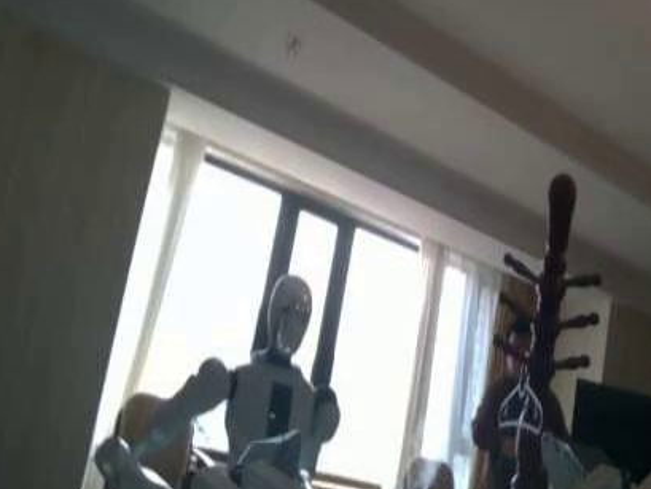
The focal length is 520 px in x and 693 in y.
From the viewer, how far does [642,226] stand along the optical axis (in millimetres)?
3689

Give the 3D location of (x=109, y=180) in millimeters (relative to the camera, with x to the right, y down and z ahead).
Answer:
(-1276, -281, 3317)

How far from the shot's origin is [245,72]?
3.497 meters

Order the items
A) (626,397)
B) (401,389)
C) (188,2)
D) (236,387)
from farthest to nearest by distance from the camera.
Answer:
(401,389) → (626,397) → (188,2) → (236,387)

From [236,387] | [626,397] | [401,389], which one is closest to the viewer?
[236,387]

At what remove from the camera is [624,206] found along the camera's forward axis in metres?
3.467

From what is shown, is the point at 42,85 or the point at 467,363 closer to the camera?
the point at 42,85

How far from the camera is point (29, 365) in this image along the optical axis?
3.087 metres

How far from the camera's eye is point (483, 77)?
2.886 meters

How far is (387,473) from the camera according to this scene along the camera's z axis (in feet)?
16.072

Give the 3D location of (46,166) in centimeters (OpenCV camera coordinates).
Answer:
(-156.6, -32.8, 320.3)

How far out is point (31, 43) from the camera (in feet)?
10.539

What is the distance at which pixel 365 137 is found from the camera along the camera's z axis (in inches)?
147.26

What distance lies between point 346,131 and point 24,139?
1.904 m

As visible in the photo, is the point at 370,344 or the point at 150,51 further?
the point at 370,344

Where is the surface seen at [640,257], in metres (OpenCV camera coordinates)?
(2.774, 0.077, 4.223)

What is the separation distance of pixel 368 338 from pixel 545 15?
311.7cm

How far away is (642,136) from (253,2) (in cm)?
235.5

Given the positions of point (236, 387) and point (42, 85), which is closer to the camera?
point (236, 387)

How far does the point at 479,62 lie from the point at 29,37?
2.551 m

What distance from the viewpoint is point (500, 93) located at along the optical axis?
2.922 metres

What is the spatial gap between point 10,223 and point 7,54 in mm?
703

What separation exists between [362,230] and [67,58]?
2.749 metres
